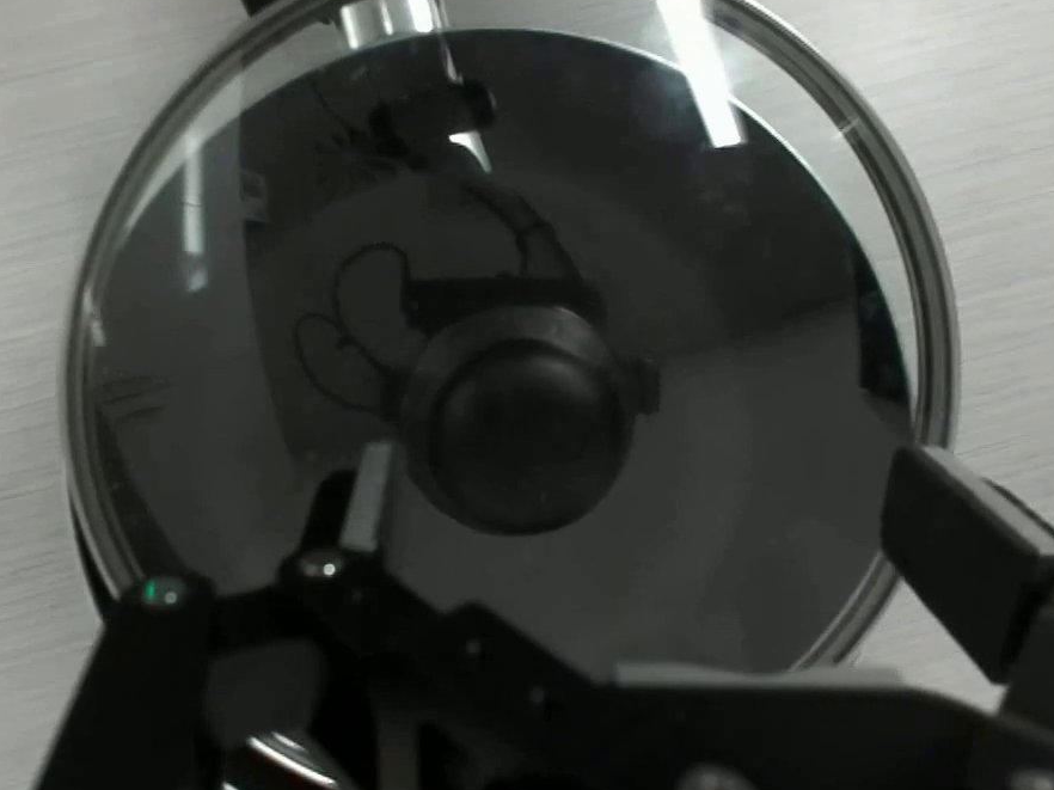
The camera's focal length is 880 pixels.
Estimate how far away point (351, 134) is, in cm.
25.3
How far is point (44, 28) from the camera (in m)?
0.352
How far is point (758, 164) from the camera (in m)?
0.247
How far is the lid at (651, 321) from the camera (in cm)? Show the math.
True size ≈ 24.1 cm
Endpoints: (98, 223), (956, 376)
Size in pixels = √((956 − 98)² + (376 − 223)²) = 872 px
Depth = focal length × true size ÷ size in pixels = 880 × 24.1 ÷ 872 = 24.3 cm
